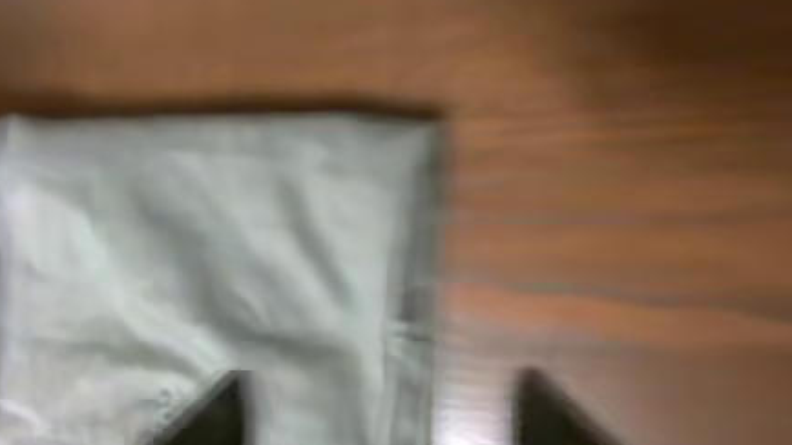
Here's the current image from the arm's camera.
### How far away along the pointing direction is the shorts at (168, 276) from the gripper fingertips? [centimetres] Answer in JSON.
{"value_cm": 14.5}

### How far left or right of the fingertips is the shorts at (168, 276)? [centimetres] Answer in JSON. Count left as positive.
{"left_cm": 9.2}

